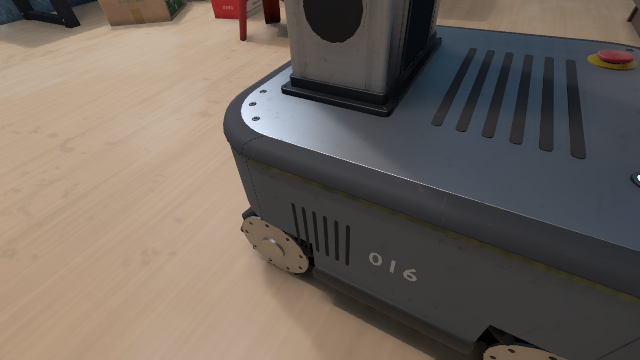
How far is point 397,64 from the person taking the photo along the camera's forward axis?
0.294 metres

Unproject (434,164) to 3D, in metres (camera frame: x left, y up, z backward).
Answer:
(-0.091, 0.012, -0.234)

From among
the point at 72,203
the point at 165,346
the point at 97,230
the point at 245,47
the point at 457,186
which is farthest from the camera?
the point at 245,47

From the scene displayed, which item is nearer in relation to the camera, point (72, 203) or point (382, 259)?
point (382, 259)

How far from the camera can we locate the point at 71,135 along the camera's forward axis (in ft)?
2.513

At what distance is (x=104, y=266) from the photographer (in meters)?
0.471

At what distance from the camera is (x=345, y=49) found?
0.275 metres

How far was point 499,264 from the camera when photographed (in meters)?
0.204

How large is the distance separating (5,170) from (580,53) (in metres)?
1.102

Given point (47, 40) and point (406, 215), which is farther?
point (47, 40)

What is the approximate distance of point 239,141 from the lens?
0.278m

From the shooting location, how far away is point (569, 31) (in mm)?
1106

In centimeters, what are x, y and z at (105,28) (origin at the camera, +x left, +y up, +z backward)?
(109.6, 77.4, -149.8)

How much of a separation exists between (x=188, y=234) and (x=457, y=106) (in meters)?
0.457

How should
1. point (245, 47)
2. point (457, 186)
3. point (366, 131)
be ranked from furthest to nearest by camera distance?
1. point (245, 47)
2. point (366, 131)
3. point (457, 186)

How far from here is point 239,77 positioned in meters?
0.971

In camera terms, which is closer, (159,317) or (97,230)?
(159,317)

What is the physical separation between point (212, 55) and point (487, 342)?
120.6 cm

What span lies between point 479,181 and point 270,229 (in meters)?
0.249

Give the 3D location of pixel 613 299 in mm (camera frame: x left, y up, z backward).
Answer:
(-176, -72, -176)

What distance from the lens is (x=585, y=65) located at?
347 millimetres

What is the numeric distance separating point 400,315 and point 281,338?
16.1 centimetres

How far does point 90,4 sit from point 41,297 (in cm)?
230.2
